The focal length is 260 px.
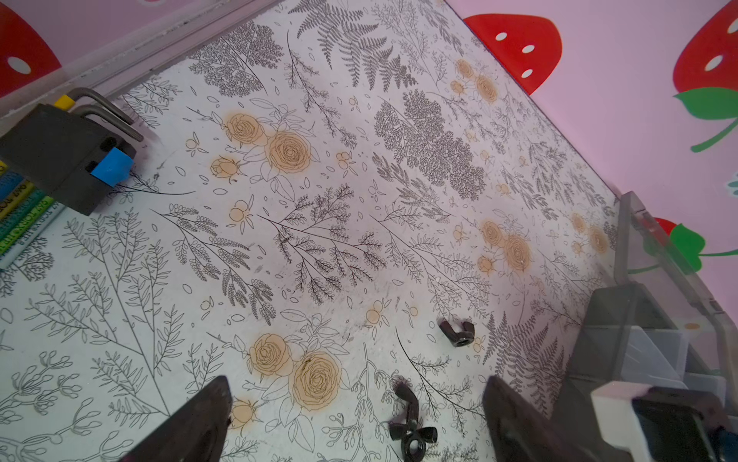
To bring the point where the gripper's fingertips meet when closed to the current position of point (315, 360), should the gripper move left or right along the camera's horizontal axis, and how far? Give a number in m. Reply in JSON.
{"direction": "left", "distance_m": 0.034}

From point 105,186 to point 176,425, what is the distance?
0.17 m

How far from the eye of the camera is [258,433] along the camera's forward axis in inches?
7.13

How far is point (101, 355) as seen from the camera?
16.2cm

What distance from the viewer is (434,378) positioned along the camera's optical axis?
0.780 feet

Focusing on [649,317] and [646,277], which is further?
[646,277]

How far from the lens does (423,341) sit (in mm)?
242

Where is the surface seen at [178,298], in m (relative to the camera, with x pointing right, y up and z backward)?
(-0.128, -0.037, -0.183)

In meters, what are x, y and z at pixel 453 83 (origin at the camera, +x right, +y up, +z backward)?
(0.126, 0.197, -0.344)

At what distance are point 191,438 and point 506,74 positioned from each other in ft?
1.68

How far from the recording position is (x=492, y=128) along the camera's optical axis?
1.155 feet

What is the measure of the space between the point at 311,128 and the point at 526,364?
322mm

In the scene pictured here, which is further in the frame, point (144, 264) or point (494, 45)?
point (494, 45)

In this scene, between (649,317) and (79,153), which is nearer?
(79,153)

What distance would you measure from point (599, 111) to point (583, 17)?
128 mm

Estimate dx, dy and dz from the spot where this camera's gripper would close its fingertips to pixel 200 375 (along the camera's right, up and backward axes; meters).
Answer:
(-0.108, -0.034, -0.083)

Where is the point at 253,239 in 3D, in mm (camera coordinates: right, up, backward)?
(-86, 2, -209)

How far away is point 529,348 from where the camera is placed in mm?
286

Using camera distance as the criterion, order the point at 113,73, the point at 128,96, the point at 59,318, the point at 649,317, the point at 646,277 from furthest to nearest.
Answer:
the point at 646,277, the point at 649,317, the point at 113,73, the point at 128,96, the point at 59,318

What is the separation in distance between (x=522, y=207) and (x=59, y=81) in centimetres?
49.5

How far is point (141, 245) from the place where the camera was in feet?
0.60

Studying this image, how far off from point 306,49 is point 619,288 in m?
0.45

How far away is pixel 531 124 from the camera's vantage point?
15.23 inches

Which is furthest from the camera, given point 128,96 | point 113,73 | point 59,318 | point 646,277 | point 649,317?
point 646,277

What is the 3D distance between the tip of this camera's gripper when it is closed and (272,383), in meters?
0.12

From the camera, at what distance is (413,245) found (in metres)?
0.26

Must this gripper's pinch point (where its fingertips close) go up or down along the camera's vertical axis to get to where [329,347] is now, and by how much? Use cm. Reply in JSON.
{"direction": "down", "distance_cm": 2.9}
